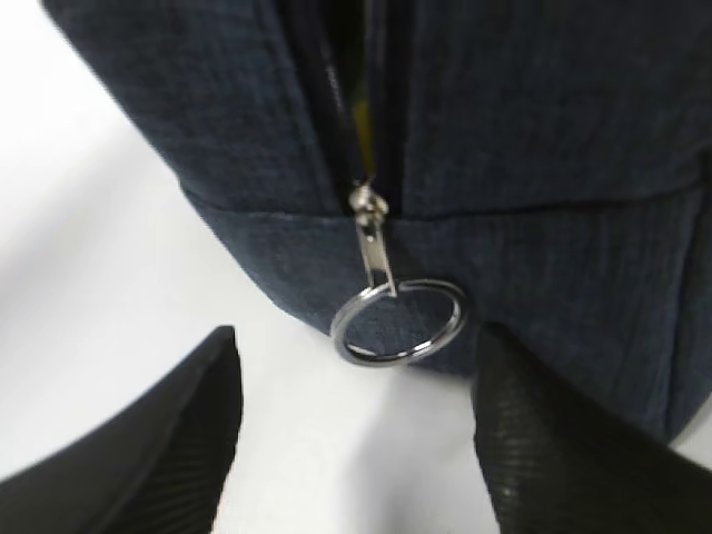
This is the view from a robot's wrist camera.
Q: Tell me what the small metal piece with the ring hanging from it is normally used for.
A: Opening and closing a zipper
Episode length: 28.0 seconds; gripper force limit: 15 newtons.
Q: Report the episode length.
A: The episode length is 28.0 seconds.
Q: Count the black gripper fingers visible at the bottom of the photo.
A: Two
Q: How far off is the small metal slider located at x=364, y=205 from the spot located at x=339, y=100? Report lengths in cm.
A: 2.1 cm
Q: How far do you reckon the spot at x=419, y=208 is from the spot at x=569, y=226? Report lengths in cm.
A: 2.6 cm
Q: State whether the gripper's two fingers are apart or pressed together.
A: Apart
